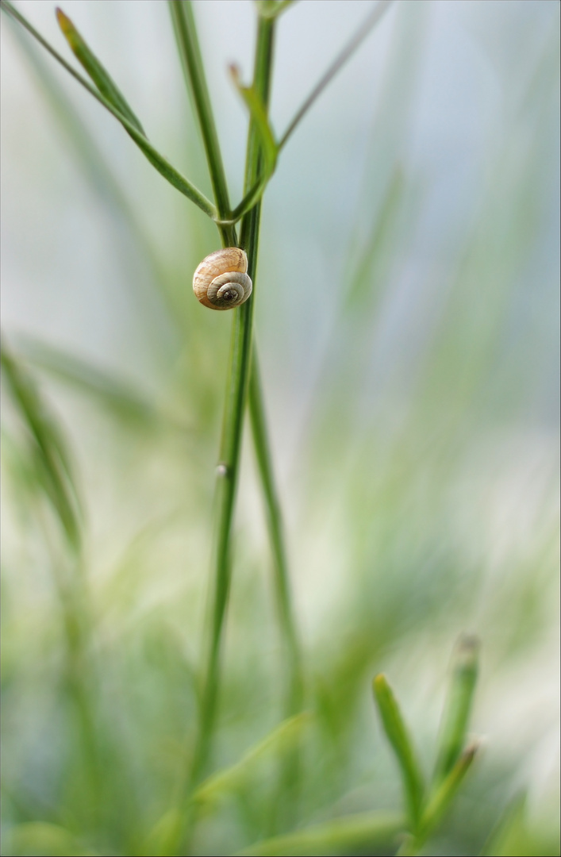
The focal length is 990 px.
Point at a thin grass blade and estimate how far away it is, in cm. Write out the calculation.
Pixel: (401, 747)
Edges: (380, 674), (416, 827)
Apparent size = sqrt((416 - 380)^2 + (827 - 674)^2) = 157 px
Actual size ≈ 3.2 cm
Depth = focal length * actual size / apparent size = 990 * 3.2 / 157 = 20.2 cm
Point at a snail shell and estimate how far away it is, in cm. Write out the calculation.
Pixel: (223, 279)
Edges: (208, 308), (238, 247)
Apparent size = sqrt((238 - 208)^2 + (308 - 247)^2) = 68 px
Actual size ≈ 1.2 cm
Depth = focal length * actual size / apparent size = 990 * 1.2 / 68 = 17.5 cm
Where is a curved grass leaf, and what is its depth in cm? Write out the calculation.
Pixel: (263, 142)
Edges: (235, 65), (251, 207)
Apparent size = sqrt((251 - 235)^2 + (207 - 65)^2) = 143 px
Actual size ≈ 2.2 cm
Depth = focal length * actual size / apparent size = 990 * 2.2 / 143 = 15.2 cm
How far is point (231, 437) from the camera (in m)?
0.18
